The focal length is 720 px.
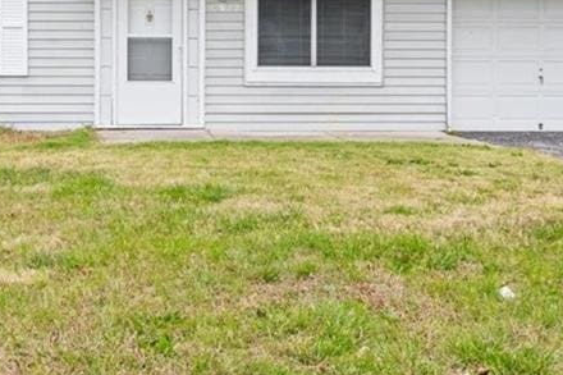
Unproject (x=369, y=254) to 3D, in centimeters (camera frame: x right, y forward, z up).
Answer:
(43, 383, -32)

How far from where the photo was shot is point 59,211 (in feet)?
14.8

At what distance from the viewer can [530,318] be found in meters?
3.15

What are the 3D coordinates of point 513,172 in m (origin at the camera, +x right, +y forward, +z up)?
(1.90, 6.42, 0.15)

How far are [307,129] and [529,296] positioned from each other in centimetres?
639

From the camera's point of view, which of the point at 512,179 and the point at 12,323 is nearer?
the point at 12,323

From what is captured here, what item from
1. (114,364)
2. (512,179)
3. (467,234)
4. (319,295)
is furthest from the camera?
(512,179)

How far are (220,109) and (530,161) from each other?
12.9ft

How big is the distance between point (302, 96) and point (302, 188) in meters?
4.36

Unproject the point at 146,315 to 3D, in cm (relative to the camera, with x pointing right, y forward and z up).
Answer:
(-56, 298, -52)

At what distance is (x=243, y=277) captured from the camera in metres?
3.46

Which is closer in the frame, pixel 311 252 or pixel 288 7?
pixel 311 252

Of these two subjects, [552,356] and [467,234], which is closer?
[552,356]

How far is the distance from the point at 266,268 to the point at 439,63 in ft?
22.9

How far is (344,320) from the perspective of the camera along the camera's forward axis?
303 centimetres

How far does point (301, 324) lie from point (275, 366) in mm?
362

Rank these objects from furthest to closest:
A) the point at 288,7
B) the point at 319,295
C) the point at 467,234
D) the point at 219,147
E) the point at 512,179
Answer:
the point at 288,7 > the point at 219,147 > the point at 512,179 > the point at 467,234 > the point at 319,295

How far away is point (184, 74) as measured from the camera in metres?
9.31

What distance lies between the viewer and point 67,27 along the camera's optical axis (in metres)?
8.95

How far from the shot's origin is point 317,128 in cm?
966

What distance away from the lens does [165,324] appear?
2926 mm

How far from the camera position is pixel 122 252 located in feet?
12.2

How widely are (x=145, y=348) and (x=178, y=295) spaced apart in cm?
49
